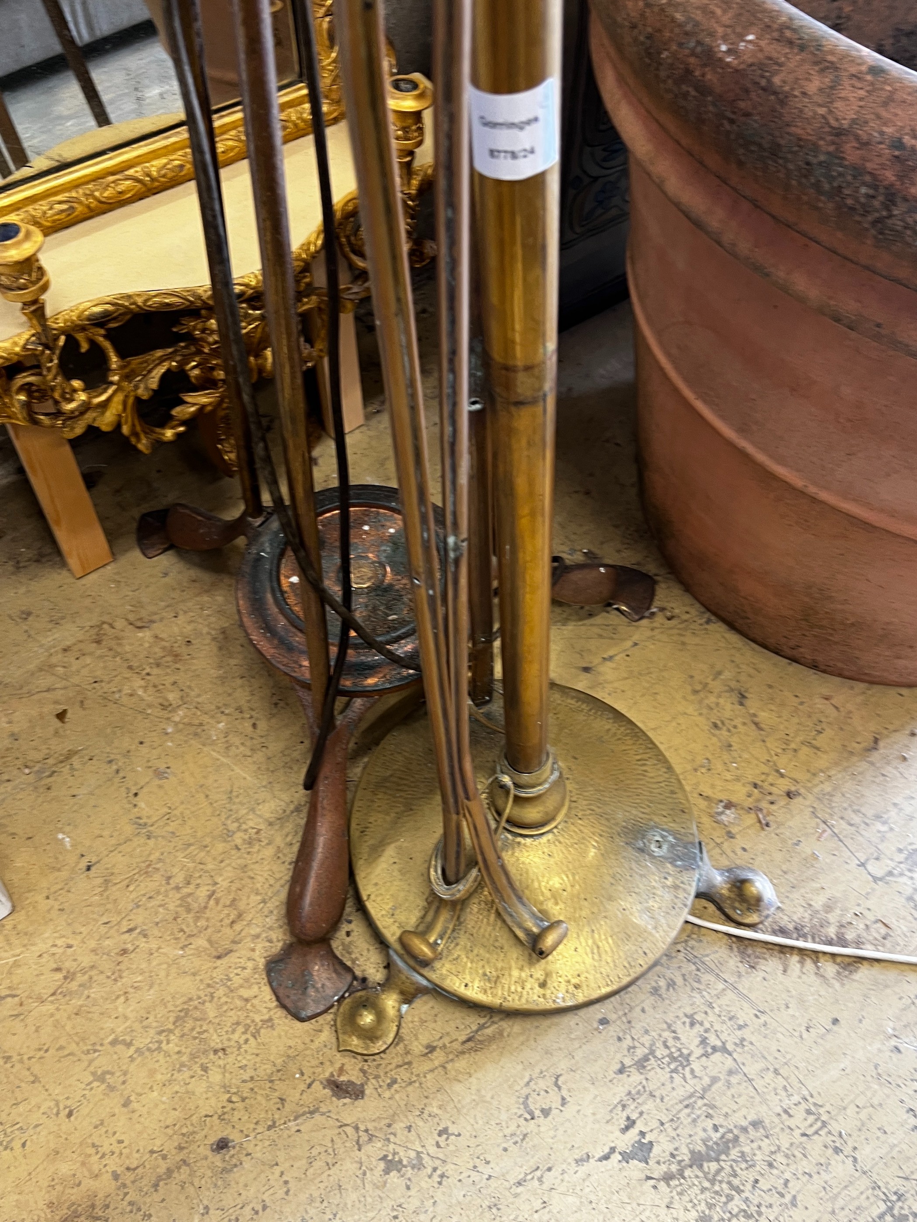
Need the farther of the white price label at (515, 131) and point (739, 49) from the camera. point (739, 49)
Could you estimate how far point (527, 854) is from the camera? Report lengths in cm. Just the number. 112.0
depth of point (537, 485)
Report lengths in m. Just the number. 0.882
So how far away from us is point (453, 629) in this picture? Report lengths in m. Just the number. 0.874
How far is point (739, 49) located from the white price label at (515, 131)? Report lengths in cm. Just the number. 28.3
